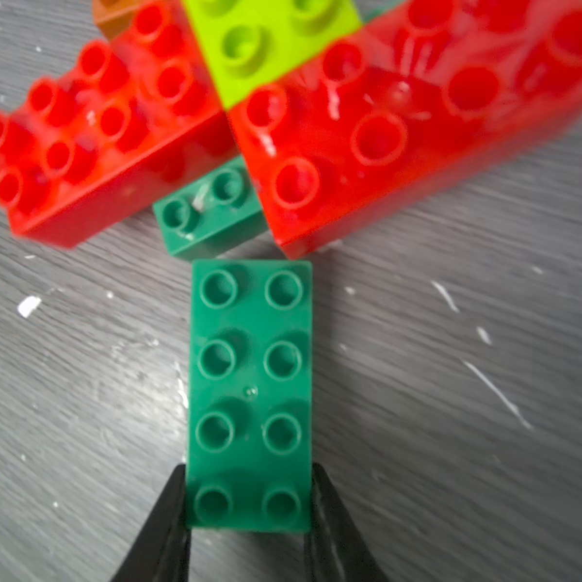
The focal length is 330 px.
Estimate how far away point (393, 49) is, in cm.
6.4
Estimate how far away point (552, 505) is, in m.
0.080
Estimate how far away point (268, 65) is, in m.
0.069
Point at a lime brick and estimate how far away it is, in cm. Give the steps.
Location: (250, 364)
Opposite edges: (188, 395), (311, 396)
Size in pixels = √((311 − 188)² + (396 − 395)²) = 123 px
True size ≈ 3.0 cm
Distance from the camera = focal length × true size / size in pixels = 330 × 3.0 / 123 = 8.0 cm
